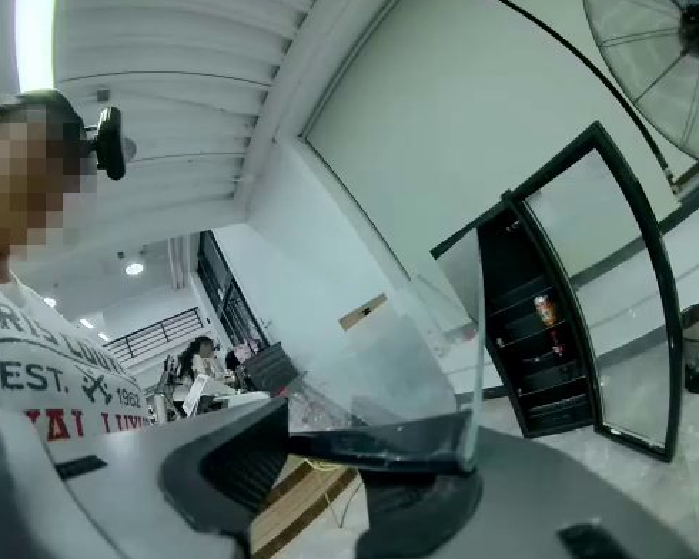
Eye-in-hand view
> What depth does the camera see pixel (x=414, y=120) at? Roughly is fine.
About 1.2 m.
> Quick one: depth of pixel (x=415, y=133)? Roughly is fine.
About 1.2 m.
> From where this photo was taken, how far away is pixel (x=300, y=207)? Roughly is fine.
About 1.7 m.
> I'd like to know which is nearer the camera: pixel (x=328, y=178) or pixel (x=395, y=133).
Pixel (x=395, y=133).
